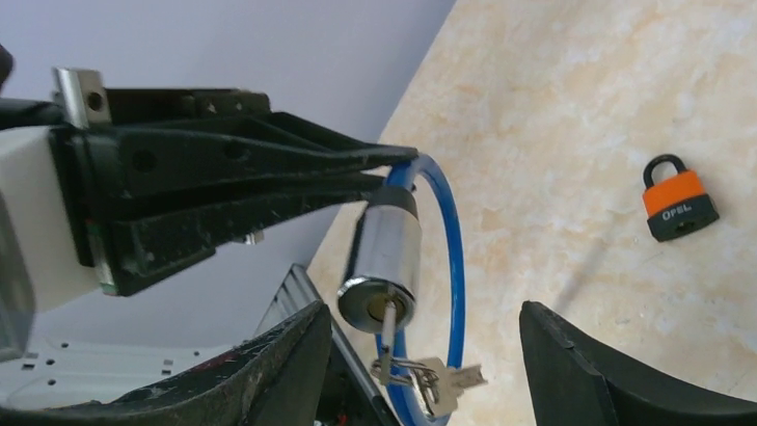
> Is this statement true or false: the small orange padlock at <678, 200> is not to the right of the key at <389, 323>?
False.
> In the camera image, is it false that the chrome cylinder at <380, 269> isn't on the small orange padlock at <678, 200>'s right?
No.
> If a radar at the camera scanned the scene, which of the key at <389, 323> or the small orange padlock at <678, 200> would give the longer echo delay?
The small orange padlock.
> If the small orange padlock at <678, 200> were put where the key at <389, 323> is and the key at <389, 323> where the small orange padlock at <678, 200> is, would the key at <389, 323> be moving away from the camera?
Yes.
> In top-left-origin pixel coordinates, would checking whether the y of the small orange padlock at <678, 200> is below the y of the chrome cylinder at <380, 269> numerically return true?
Yes.
